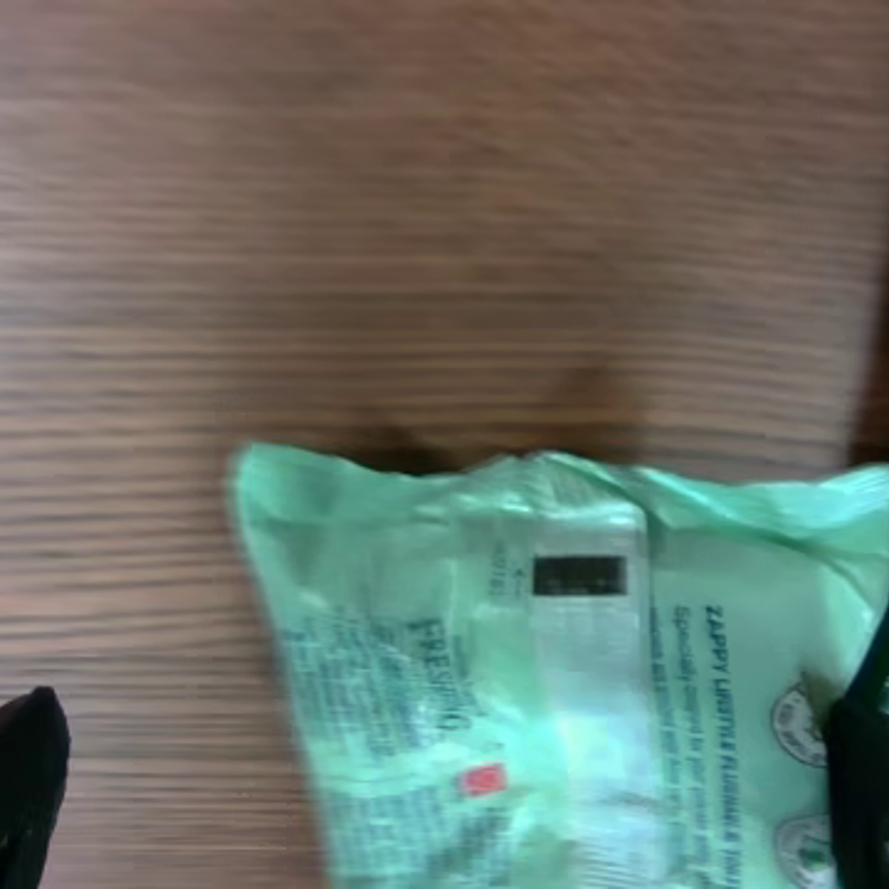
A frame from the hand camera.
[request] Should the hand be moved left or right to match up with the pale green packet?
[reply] right
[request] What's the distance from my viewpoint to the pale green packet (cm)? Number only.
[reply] 10.1
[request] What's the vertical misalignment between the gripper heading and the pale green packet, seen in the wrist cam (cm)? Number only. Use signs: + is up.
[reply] 0.8
